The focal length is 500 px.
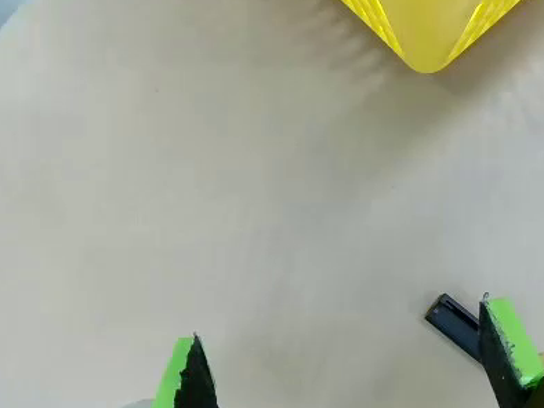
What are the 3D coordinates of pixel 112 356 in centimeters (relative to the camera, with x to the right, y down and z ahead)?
(-9.6, 9.1, 27.9)

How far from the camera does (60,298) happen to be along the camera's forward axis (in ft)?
0.956

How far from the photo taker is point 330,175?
0.830 ft

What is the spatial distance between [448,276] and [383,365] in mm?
56

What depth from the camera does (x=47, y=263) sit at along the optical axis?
29.5 centimetres

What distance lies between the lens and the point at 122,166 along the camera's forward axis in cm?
28.4

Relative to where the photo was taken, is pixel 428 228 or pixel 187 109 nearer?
pixel 428 228

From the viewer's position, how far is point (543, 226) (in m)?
0.223

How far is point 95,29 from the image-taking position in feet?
0.974

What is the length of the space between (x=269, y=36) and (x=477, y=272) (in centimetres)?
16.8

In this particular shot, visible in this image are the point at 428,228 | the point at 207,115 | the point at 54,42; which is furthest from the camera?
the point at 54,42

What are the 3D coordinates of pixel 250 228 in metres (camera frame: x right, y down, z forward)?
(-0.011, 0.013, 0.262)

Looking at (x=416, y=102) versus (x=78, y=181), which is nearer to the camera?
(x=416, y=102)

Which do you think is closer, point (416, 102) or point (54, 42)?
point (416, 102)

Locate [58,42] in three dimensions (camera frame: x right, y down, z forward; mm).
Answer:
(-146, -107, 304)

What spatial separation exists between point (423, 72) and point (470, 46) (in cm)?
3.4

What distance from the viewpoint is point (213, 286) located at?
10.45 inches

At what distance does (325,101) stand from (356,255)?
82 mm

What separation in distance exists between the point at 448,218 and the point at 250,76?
5.11 inches

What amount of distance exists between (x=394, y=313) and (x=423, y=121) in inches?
3.87

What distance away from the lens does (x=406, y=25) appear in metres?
0.156

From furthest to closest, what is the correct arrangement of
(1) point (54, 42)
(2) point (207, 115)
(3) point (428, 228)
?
(1) point (54, 42) > (2) point (207, 115) > (3) point (428, 228)

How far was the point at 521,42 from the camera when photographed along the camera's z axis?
0.757 ft
